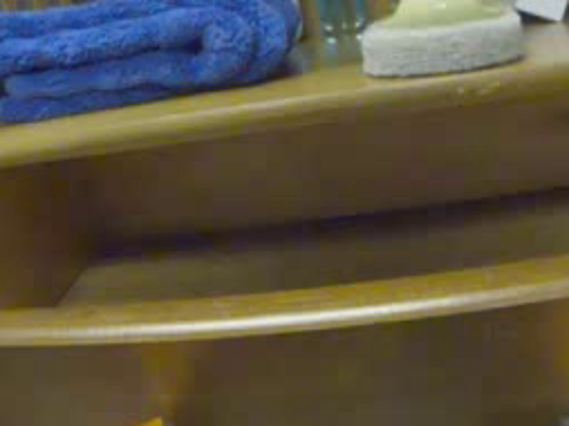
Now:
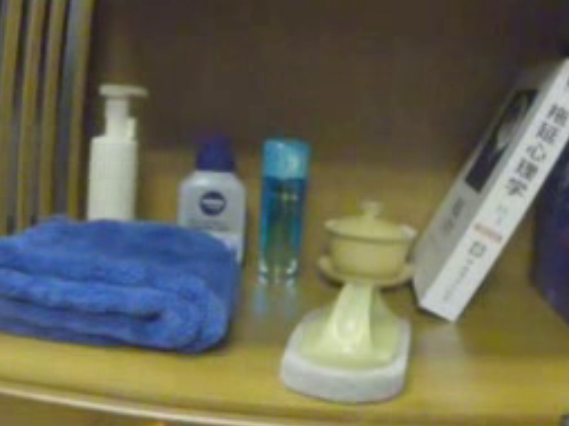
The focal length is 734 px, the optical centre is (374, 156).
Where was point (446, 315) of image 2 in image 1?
[549, 13]
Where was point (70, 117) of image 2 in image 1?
out of view
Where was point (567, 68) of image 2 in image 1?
out of view
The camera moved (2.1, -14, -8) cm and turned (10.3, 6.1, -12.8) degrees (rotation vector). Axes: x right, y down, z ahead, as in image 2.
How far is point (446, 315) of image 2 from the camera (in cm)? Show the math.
In image 1: (549, 13)
Lens distortion: too large to triangulate
Estimated depth ~ 56.7 cm
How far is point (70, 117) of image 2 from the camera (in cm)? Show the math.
In image 1: out of view, so can't triangulate
Estimated depth ~ 65.4 cm
